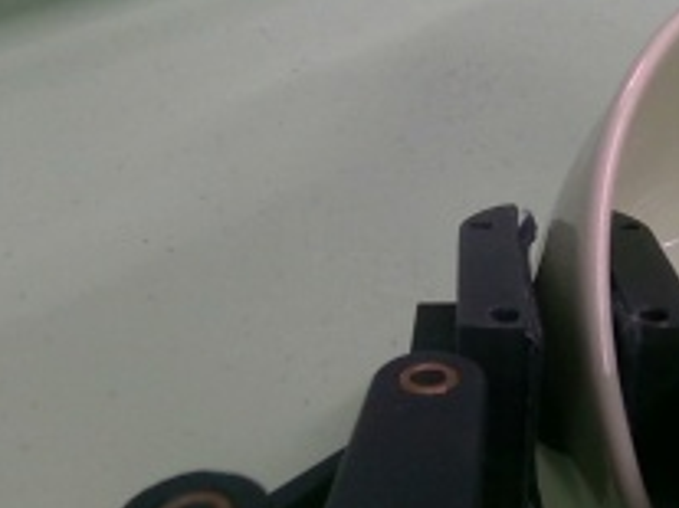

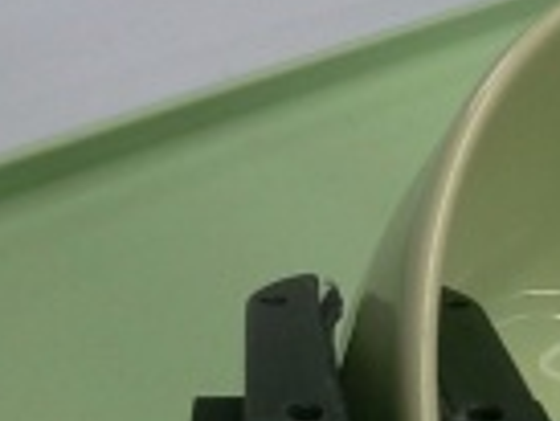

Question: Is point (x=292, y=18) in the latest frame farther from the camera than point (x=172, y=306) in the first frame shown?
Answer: yes

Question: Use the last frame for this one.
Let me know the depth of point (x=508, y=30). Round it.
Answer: 0.30 m

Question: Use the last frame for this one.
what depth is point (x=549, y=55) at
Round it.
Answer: 0.12 m

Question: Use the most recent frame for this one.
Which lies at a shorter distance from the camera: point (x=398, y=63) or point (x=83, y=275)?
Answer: point (x=83, y=275)

